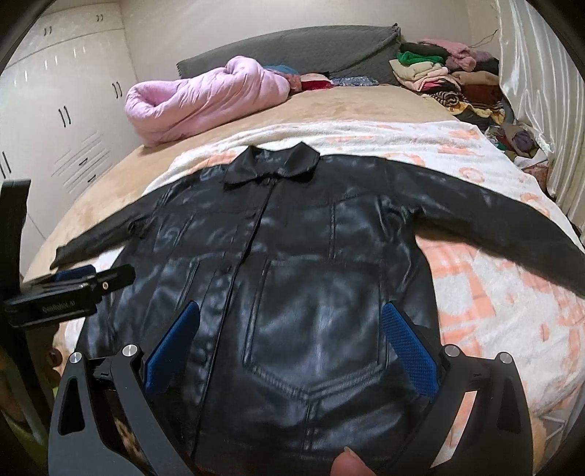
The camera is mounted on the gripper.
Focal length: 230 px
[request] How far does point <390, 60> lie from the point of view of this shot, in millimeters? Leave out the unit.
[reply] 1309
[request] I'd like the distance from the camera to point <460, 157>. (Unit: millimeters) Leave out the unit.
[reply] 382
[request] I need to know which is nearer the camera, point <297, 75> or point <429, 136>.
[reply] point <429, 136>
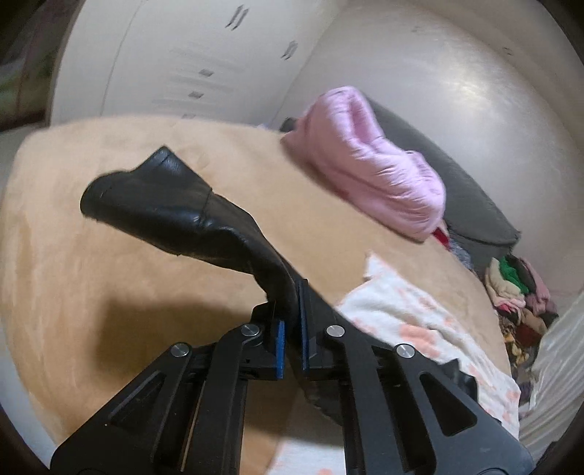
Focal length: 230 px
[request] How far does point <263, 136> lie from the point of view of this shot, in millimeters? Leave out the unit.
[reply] 986
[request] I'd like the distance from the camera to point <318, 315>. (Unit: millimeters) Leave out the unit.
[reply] 87
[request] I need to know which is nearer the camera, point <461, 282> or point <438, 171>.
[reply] point <461, 282>
